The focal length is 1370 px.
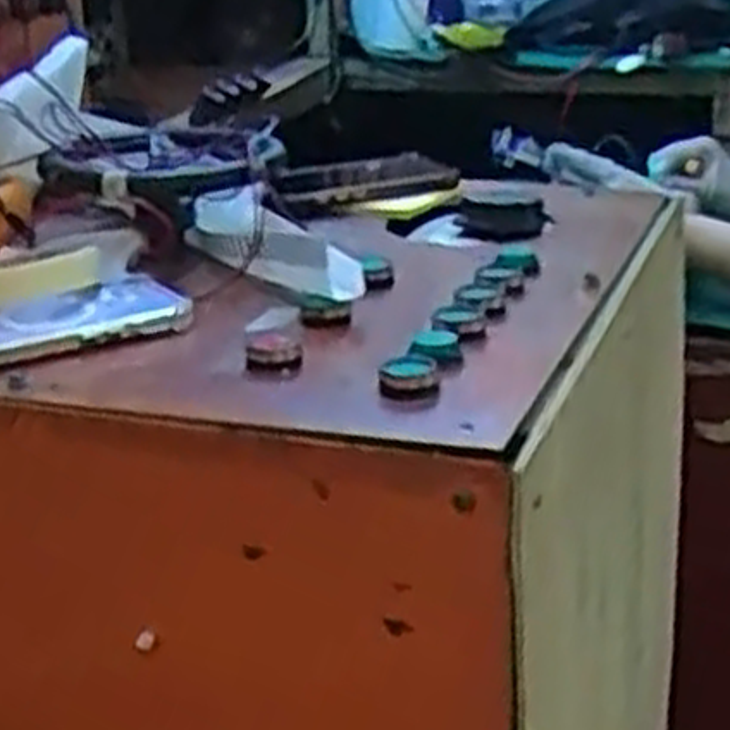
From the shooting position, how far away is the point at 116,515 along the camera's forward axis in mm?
670

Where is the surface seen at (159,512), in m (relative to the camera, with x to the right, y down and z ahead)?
(-0.099, 0.071, 0.659)

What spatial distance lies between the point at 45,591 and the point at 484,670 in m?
0.23

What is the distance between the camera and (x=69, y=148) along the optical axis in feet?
2.82

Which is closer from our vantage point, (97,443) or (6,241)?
(97,443)

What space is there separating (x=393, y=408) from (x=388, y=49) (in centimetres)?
107.6

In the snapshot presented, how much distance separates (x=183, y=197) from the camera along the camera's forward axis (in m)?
0.87

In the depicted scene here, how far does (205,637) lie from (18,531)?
0.11m

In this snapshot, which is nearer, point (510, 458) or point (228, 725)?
point (510, 458)

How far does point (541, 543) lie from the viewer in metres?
0.64

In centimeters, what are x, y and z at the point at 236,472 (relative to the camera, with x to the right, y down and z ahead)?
(-6.0, 5.0, 63.4)

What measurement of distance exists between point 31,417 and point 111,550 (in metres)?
0.08

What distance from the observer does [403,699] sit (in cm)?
65.3

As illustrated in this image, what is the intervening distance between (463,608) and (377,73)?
112.5 centimetres

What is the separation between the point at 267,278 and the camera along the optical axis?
83.0 cm

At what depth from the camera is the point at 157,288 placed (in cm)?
78.2

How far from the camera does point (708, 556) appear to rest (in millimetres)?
1254

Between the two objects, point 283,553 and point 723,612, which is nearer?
point 283,553

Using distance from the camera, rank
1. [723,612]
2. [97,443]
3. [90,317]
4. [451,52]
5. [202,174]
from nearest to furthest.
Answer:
[97,443] < [90,317] < [202,174] < [723,612] < [451,52]

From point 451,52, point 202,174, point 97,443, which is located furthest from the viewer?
point 451,52

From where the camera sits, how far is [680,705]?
4.543ft

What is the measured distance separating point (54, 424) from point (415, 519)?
187 millimetres

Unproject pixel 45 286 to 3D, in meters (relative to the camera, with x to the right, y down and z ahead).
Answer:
(-0.186, -0.045, 0.786)
